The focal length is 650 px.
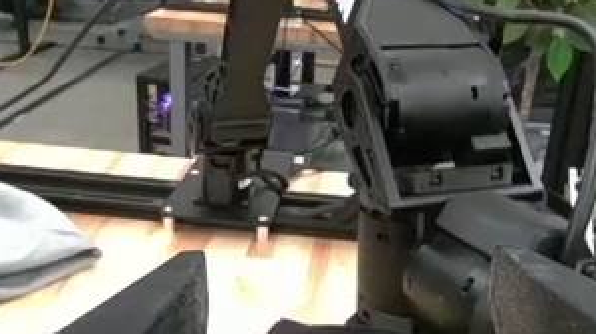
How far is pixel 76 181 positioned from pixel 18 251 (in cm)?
21.0

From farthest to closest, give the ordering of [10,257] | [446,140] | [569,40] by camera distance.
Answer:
[10,257] → [569,40] → [446,140]

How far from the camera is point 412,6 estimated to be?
1.041ft

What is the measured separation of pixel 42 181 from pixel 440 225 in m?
0.65

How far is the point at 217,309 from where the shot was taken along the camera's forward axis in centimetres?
59.2

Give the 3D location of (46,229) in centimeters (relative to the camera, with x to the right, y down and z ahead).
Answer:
(-25.1, 6.3, 63.7)

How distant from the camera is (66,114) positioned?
11.687 feet

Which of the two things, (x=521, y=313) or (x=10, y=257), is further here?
(x=10, y=257)

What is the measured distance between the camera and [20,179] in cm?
79.9

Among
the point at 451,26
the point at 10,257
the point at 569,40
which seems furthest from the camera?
the point at 10,257

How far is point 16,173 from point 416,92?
671mm

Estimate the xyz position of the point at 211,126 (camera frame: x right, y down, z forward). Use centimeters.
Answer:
(-9.1, -4.3, 67.8)

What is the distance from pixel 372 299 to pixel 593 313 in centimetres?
23.5

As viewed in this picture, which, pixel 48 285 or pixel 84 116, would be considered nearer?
pixel 48 285

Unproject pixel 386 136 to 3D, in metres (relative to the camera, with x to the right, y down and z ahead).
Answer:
(0.038, -0.013, 0.277)

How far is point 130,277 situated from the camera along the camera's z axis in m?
0.63

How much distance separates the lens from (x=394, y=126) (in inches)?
10.82

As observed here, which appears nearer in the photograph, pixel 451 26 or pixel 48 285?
pixel 451 26

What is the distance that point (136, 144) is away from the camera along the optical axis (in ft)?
10.49

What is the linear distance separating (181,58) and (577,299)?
206.9 centimetres

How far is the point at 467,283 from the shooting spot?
0.799 feet

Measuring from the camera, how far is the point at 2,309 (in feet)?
1.86

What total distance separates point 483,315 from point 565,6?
0.34 metres
